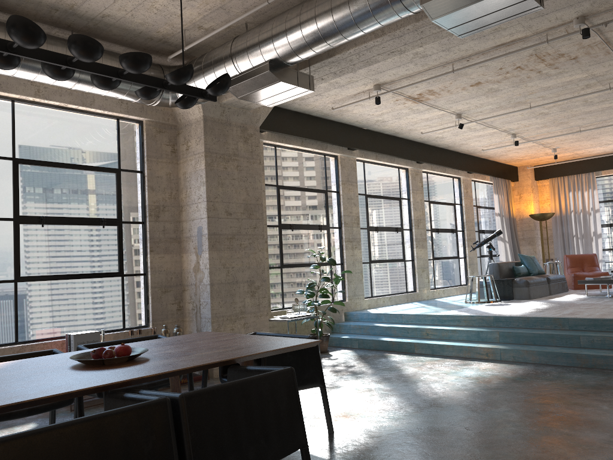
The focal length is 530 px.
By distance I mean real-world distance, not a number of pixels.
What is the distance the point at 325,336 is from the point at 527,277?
441cm

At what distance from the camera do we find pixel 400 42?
5.04 m

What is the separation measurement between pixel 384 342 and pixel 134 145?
4.26 metres

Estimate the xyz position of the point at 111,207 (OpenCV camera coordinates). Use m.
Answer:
(-2.27, -0.26, 6.19)

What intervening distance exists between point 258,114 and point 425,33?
9.15 feet

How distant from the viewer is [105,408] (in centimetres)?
255

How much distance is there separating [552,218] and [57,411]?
42.3 ft

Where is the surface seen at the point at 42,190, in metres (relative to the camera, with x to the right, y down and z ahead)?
(-2.80, -0.42, 5.64)

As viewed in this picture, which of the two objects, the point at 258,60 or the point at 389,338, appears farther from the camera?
the point at 389,338

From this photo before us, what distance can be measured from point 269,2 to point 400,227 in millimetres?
6561

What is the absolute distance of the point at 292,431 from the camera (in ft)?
8.64

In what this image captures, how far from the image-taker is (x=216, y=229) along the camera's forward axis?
6.46 m

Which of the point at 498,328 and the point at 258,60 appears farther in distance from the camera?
the point at 498,328

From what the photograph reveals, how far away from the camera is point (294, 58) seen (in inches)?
195

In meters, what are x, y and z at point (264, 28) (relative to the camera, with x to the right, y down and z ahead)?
(-0.39, -1.88, 4.96)

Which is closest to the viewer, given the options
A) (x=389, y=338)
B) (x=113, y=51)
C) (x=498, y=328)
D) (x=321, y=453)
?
(x=321, y=453)

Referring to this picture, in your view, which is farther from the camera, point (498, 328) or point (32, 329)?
point (498, 328)

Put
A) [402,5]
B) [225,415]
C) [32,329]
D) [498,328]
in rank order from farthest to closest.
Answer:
1. [498,328]
2. [32,329]
3. [402,5]
4. [225,415]

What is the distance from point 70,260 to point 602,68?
7054 millimetres

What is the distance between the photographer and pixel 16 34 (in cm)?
272

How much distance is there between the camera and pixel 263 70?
5.09 m

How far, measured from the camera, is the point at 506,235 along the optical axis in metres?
13.5

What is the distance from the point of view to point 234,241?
6653 millimetres
